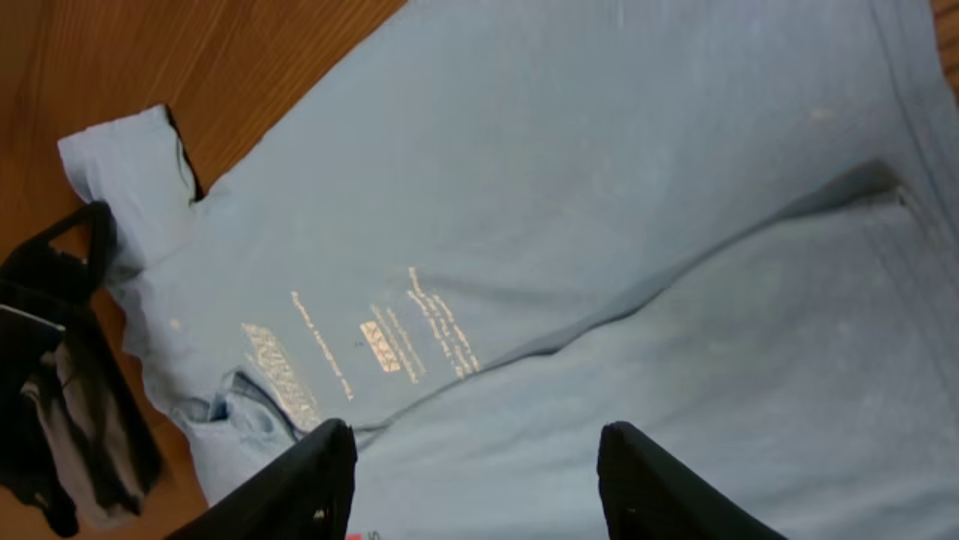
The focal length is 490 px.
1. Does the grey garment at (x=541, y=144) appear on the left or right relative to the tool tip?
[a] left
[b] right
[b]
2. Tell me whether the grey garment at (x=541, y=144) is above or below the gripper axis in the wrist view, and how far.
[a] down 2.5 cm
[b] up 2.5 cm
[b]
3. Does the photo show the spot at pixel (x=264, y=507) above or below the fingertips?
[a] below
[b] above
[a]
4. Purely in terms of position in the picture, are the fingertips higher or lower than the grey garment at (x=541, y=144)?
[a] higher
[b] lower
[b]
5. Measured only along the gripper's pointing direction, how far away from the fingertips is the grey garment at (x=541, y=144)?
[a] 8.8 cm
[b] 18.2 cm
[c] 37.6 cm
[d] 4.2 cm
[b]
